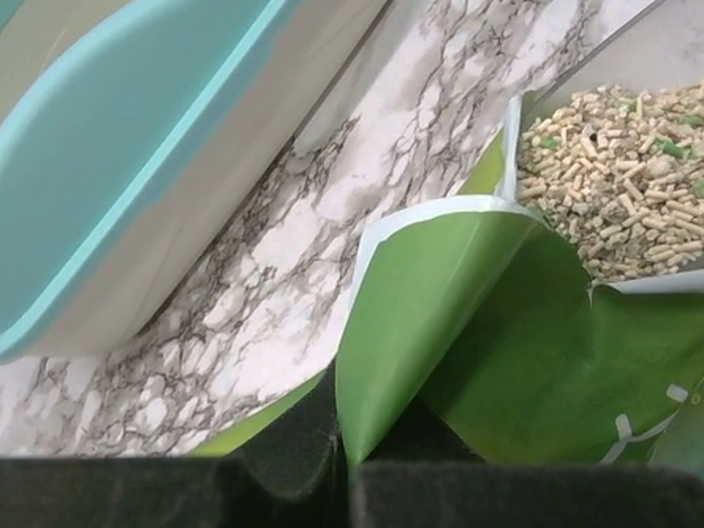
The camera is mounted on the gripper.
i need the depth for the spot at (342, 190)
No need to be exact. 17 inches
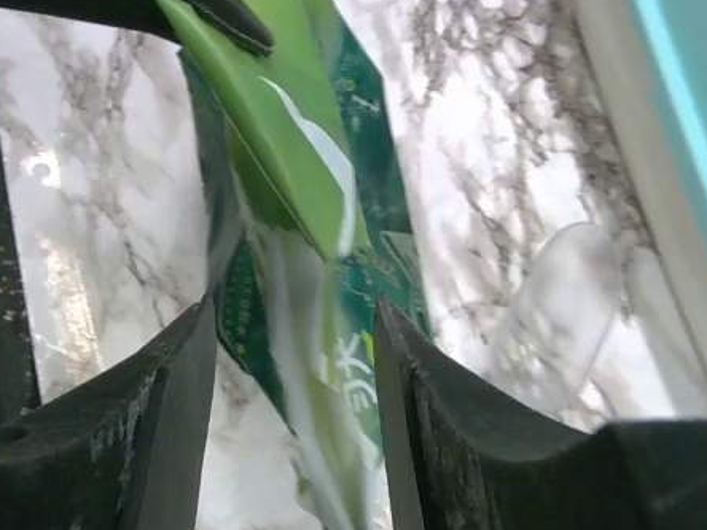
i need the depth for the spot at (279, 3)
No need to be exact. 7 inches
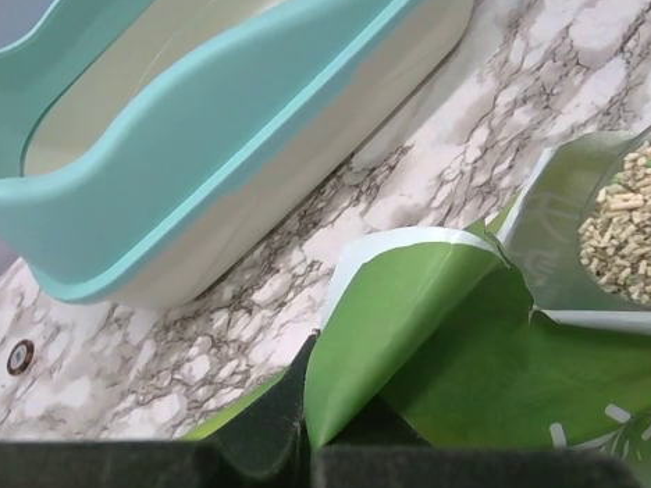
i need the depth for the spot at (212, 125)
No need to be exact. 15 inches
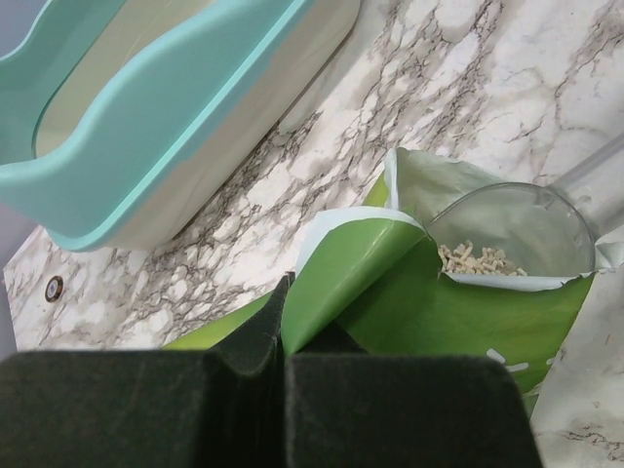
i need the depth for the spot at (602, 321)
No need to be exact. 10 inches
